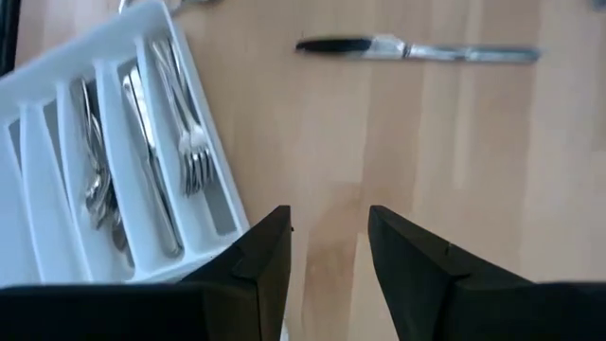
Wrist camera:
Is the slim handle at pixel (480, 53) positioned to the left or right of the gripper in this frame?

Right

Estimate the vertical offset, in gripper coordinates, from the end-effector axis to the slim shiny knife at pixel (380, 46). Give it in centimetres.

Up 6.3 centimetres

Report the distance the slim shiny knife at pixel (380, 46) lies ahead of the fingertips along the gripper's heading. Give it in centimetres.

23.3 centimetres

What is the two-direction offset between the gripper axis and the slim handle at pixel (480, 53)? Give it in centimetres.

Right 15.5 centimetres, up 5.8 centimetres

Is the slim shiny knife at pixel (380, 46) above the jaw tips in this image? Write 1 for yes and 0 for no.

1

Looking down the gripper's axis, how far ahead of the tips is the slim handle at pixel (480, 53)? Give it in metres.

0.210 metres

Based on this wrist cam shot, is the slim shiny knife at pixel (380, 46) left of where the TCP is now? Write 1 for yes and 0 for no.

0

